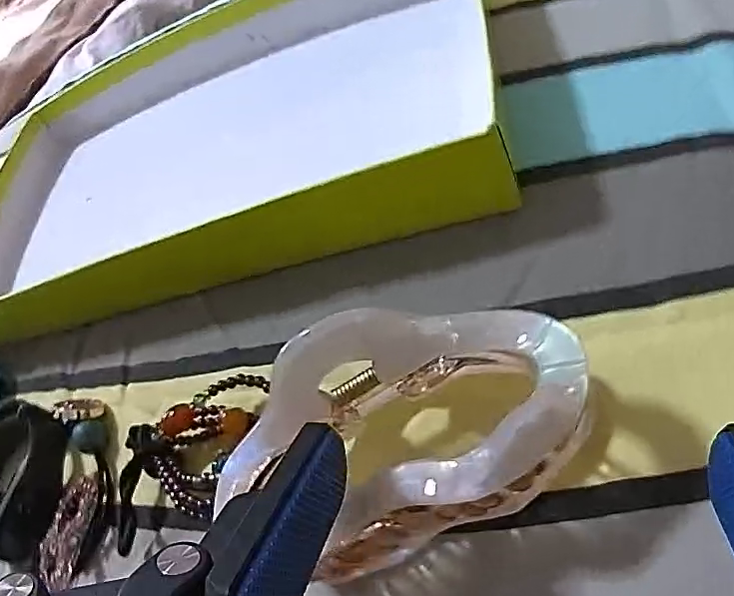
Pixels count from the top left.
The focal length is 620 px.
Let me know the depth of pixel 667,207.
157 mm
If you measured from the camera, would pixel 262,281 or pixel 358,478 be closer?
pixel 358,478
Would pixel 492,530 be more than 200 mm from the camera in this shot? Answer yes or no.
no
